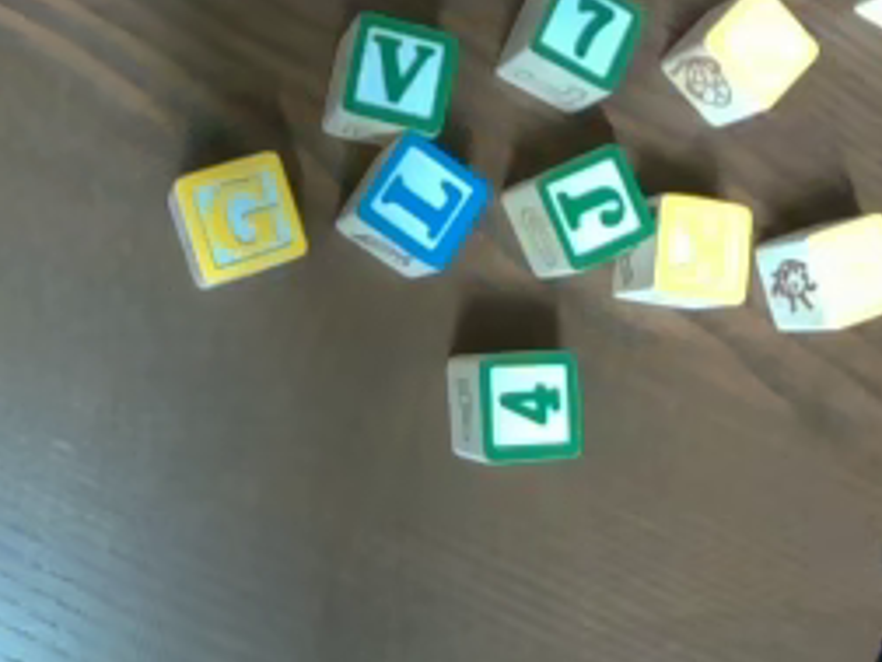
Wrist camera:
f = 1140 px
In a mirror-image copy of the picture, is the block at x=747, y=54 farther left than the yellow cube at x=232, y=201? Yes
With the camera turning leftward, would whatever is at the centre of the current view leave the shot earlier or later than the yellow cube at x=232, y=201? Earlier
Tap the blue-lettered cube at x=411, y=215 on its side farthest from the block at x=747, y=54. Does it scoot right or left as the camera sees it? Right
